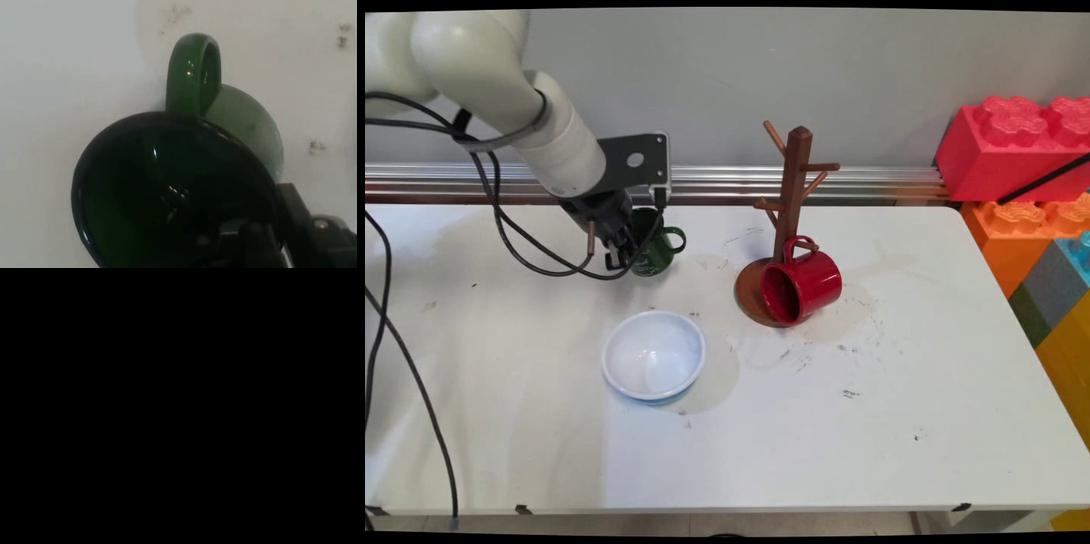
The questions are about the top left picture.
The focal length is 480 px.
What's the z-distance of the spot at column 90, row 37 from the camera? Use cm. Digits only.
35.4
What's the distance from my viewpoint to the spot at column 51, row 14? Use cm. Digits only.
36.3
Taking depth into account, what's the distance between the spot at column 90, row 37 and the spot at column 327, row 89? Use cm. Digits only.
17.1
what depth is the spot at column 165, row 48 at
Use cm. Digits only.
33.7
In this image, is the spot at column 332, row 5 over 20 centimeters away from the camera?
yes
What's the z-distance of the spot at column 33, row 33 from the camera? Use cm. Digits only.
36.9
